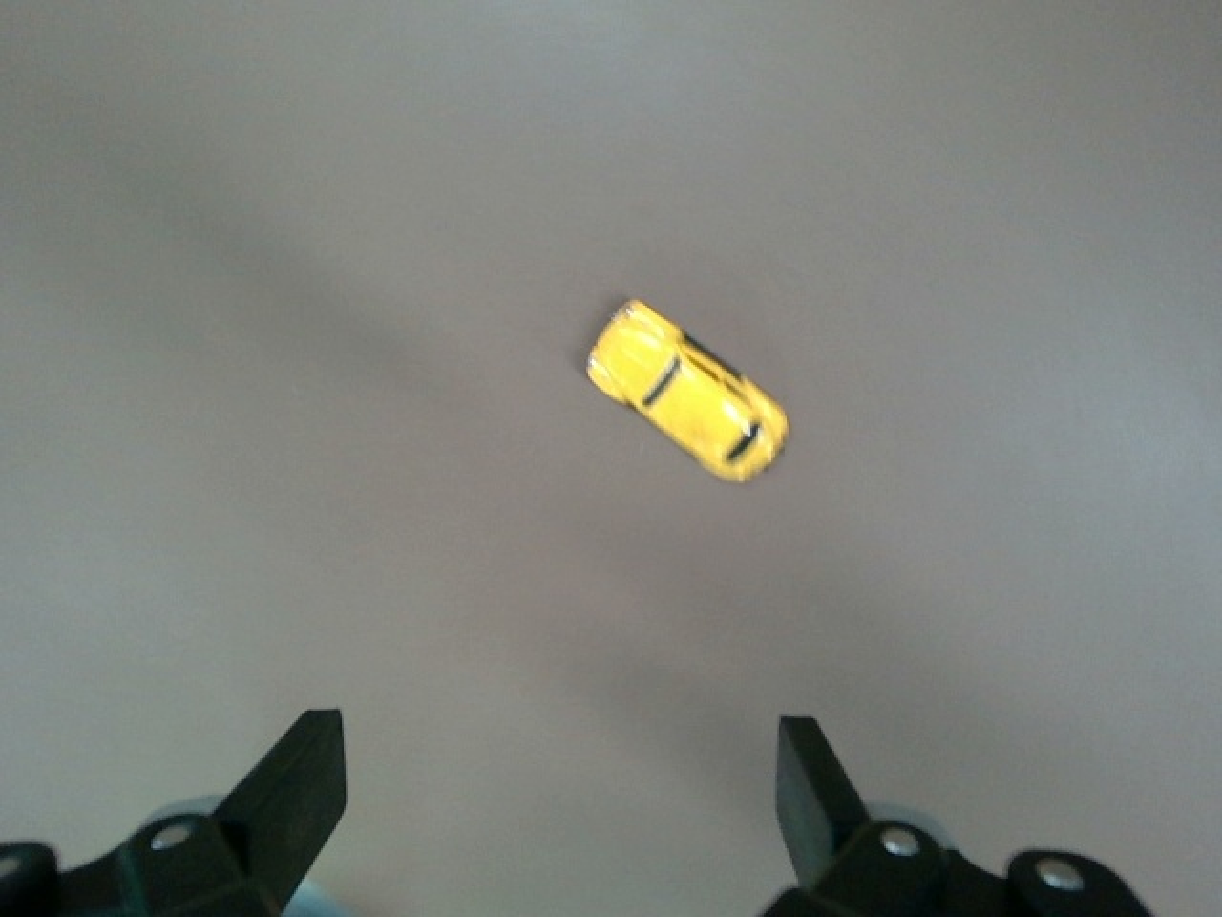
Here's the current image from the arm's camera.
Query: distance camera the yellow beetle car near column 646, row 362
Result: 353 mm
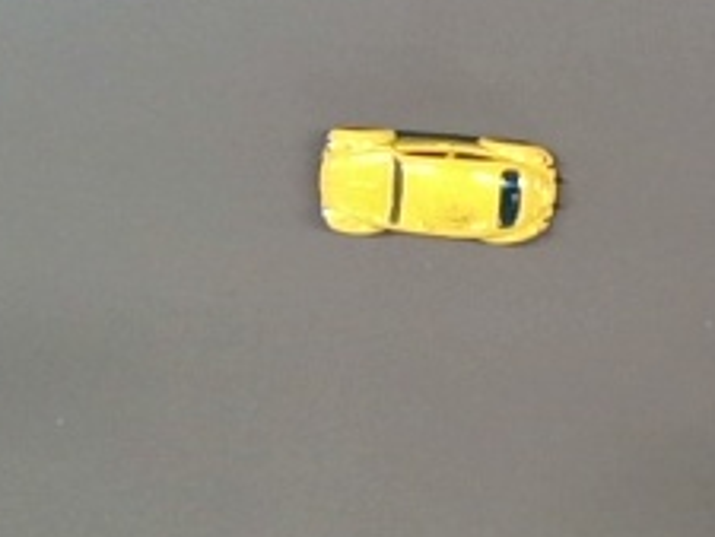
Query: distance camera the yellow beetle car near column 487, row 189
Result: 535 mm
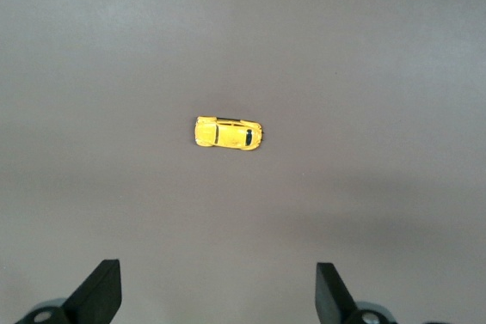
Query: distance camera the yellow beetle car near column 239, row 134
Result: 510 mm
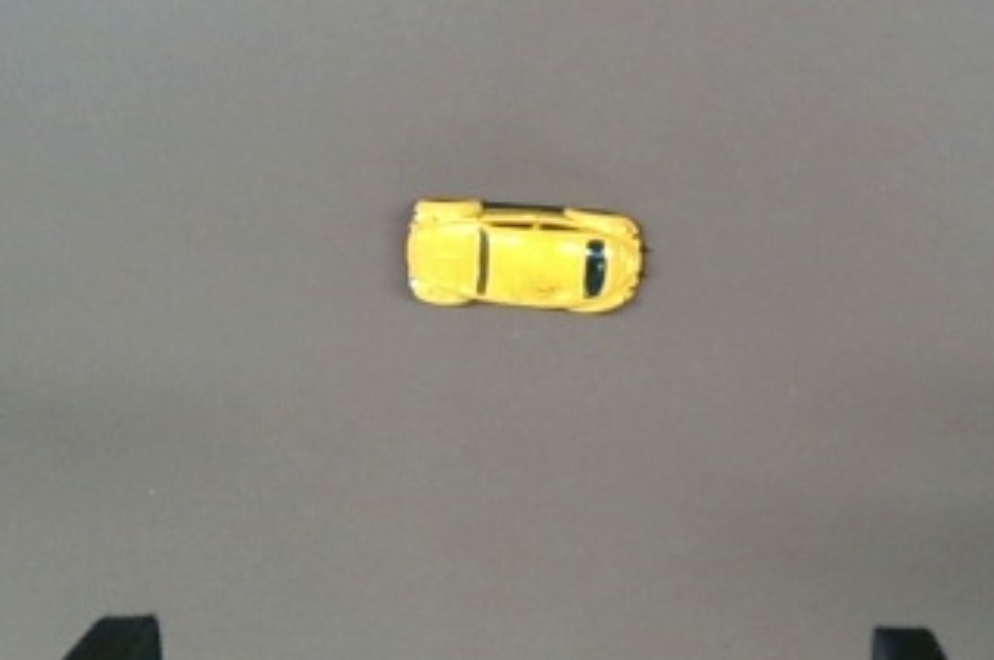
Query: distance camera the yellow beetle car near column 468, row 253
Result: 535 mm
